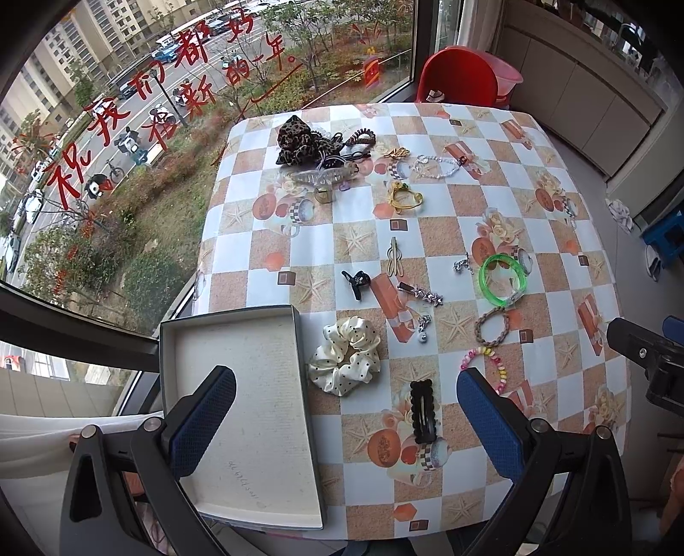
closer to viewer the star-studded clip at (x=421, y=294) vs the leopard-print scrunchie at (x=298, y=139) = star-studded clip
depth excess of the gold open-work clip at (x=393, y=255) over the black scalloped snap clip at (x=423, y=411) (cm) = 6
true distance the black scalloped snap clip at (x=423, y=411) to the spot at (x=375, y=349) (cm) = 10
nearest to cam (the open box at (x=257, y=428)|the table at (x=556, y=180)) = open box
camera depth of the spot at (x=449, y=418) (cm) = 29
